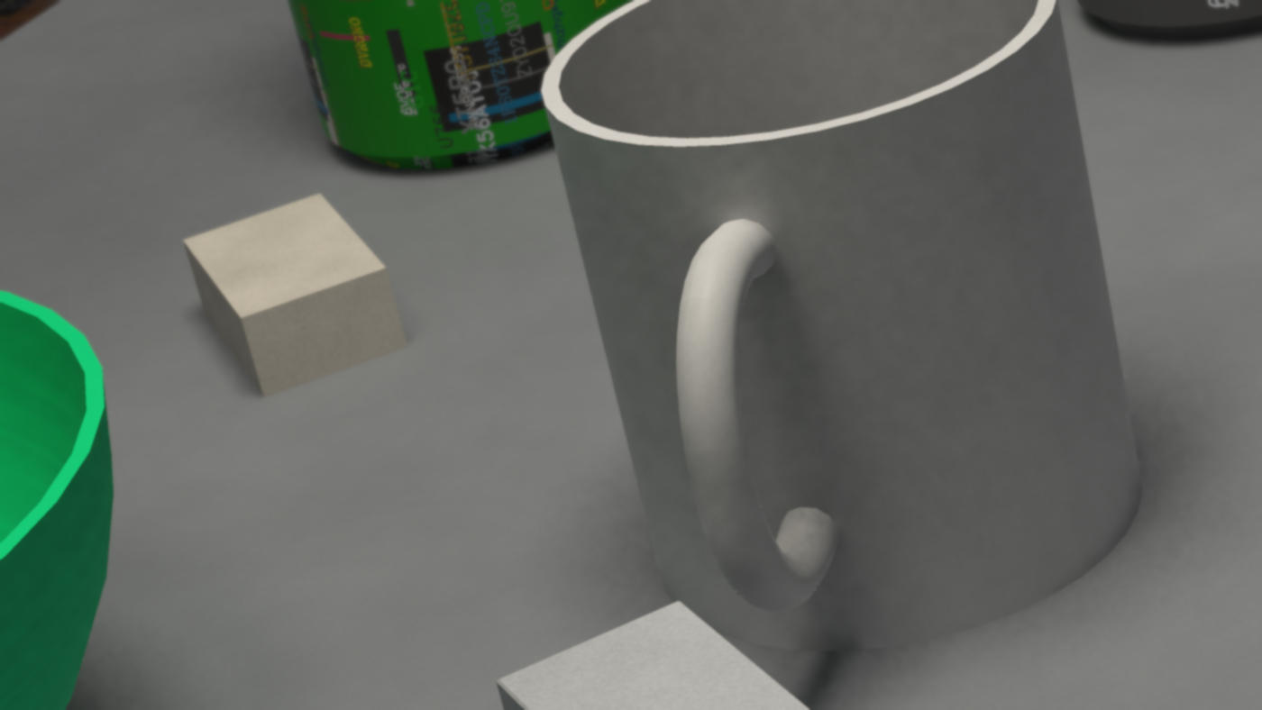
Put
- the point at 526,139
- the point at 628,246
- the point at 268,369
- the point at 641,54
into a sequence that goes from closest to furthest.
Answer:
the point at 628,246 < the point at 641,54 < the point at 268,369 < the point at 526,139

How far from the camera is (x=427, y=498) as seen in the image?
0.67 meters

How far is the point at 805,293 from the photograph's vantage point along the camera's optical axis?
557mm

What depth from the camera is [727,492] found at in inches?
21.07

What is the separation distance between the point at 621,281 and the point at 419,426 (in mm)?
136

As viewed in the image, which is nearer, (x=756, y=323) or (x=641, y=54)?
(x=756, y=323)

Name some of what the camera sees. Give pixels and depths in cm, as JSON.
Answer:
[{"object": "block", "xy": [295, 295], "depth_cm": 72.9}]

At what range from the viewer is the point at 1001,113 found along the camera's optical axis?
55.6 cm

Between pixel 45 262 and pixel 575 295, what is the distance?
15.5 centimetres

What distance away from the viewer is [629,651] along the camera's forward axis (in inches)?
20.95

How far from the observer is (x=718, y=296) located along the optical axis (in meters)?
0.53

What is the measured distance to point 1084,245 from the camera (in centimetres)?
58.3

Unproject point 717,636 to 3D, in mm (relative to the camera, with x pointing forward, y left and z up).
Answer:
(531, -13, -43)

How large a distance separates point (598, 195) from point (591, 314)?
16.5 centimetres

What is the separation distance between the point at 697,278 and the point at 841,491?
55 millimetres

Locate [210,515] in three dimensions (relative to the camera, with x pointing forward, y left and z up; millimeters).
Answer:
(687, 84, -32)

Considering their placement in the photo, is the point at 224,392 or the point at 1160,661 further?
the point at 224,392

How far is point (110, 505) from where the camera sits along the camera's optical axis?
56.4 centimetres
